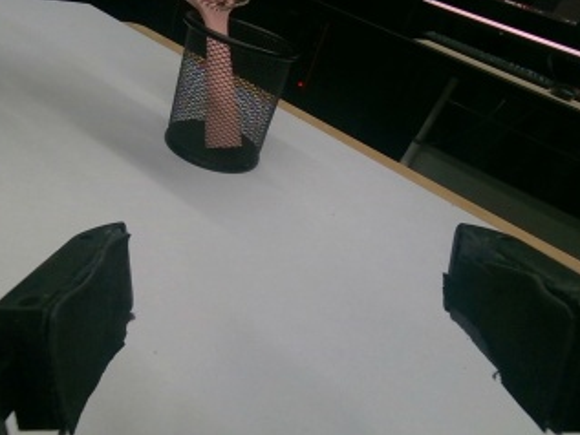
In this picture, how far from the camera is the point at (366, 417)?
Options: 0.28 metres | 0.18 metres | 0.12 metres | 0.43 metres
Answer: 0.18 metres
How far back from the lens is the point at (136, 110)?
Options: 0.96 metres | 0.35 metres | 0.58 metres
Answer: 0.35 metres
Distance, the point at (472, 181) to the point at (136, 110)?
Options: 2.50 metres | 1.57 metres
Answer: 1.57 metres
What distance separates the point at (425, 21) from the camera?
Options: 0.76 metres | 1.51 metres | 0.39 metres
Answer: 1.51 metres
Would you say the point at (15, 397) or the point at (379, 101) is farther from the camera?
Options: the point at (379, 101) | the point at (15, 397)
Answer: the point at (379, 101)
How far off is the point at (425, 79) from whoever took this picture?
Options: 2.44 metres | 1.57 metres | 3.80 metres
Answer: 1.57 metres
